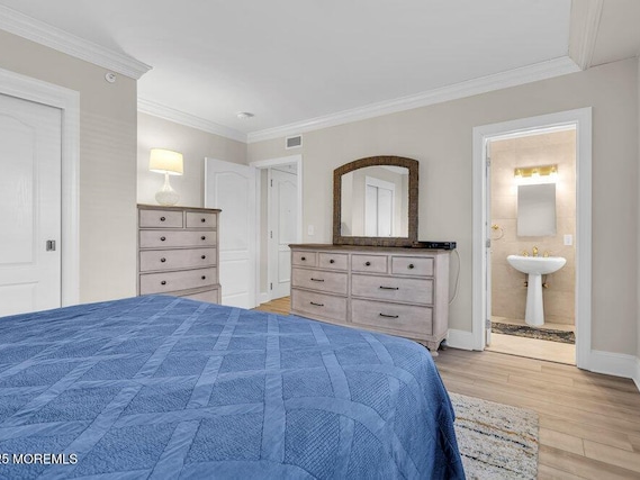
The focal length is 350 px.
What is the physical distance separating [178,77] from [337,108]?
5.76 feet

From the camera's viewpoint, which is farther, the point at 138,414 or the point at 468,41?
the point at 468,41

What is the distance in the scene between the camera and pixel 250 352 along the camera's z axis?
1093mm

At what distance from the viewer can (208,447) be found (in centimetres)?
60

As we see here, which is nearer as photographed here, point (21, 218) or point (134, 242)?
point (21, 218)

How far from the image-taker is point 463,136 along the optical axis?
3.51m

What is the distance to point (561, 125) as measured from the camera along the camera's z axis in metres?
3.02

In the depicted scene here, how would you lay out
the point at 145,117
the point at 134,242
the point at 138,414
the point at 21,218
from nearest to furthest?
1. the point at 138,414
2. the point at 21,218
3. the point at 134,242
4. the point at 145,117

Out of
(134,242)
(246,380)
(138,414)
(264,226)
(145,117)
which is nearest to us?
(138,414)

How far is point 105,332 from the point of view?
1.31 meters

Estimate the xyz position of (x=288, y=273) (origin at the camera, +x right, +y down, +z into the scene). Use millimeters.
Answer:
(-571, 612, 6445)

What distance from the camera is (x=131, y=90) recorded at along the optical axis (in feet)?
10.6

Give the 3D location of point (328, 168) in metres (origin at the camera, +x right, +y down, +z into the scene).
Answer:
(0.12, -0.92, 4.53)

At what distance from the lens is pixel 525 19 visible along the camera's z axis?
2442 millimetres

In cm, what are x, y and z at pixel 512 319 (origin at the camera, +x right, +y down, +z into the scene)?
(254, 105, 464)

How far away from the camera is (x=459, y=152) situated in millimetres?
3537

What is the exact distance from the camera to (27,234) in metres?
2.68

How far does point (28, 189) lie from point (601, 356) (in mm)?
4638

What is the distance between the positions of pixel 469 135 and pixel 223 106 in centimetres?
276

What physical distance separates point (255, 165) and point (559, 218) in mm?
4173

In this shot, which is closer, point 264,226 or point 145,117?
point 145,117

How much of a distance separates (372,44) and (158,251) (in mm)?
2789

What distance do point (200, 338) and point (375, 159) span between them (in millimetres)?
3278
